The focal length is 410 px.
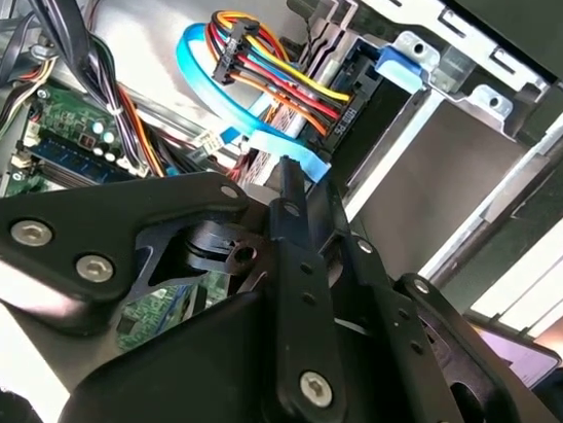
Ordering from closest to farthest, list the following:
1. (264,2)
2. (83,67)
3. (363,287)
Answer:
(363,287)
(83,67)
(264,2)

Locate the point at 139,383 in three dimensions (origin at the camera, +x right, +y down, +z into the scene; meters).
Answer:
(-0.021, 0.026, 0.059)

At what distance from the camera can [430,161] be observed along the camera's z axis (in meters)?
0.252

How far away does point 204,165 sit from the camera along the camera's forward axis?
274mm

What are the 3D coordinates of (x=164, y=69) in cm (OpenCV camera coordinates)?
(-8.5, -10.3, 29.6)

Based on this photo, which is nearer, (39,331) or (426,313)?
(39,331)

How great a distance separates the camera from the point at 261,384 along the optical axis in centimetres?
6.7

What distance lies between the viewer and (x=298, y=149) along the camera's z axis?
0.156 metres

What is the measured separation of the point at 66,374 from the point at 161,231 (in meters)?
0.036

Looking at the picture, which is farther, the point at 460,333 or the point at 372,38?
the point at 372,38

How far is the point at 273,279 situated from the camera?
0.282ft

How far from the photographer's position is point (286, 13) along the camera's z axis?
278 mm

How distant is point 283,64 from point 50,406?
0.128 meters

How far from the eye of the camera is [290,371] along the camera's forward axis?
0.211 feet

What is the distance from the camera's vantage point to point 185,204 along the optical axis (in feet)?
0.315

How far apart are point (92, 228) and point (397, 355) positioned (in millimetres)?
63

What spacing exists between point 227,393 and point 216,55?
0.129 metres

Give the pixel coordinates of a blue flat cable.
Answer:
(256, 128)
